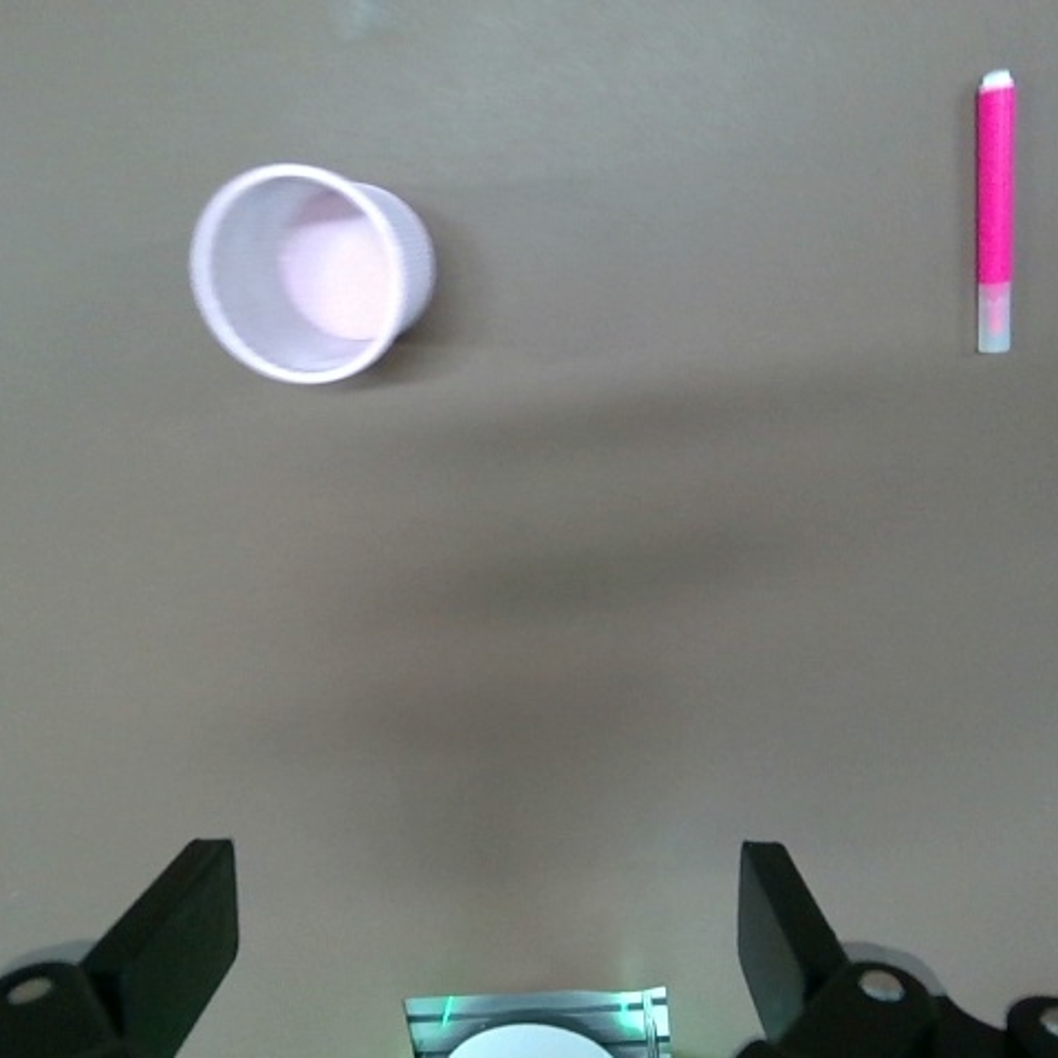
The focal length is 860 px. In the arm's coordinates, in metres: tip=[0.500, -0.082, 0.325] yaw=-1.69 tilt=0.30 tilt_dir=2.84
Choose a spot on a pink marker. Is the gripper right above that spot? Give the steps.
Pink marker: pixel (995, 89)
Where the gripper would land: (556, 429)
Error right in the image ~ 0.204 m
Error up in the image ~ 0.159 m
Image right, in the arm's axes = (cos(yaw), sin(yaw)) = (cos(-1.69), sin(-1.69)) = (-0.119, -0.993)
Image up, in the arm's axes = (-sin(yaw), cos(yaw)) = (0.993, -0.119)
Move = error right * image right + error up * image up = 0.204 * (-0.119, -0.993) + 0.159 * (0.993, -0.119) = (0.134, -0.221) m
Target = tip + move = (0.500, -0.082) + (0.134, -0.221) = (0.634, -0.303) m
Length of the move = sqrt(0.134**2 + (-0.221)**2) = 0.258 m
Lined up (within 0.02 m)? 0.258 >= 0.02, so no
